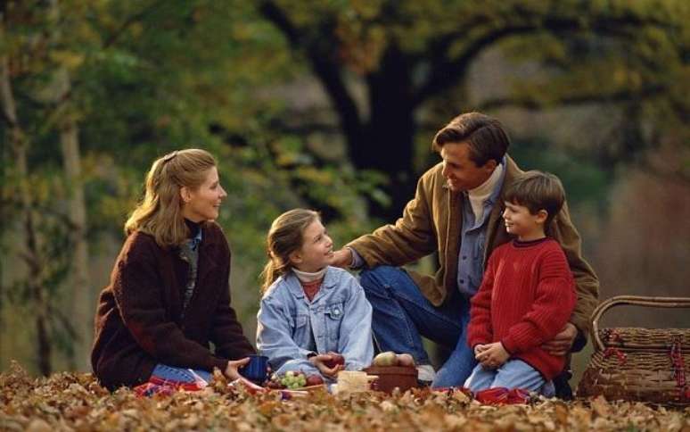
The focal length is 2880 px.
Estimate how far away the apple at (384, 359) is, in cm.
1384.4
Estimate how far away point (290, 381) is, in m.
14.008
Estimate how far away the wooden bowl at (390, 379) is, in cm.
1381.2
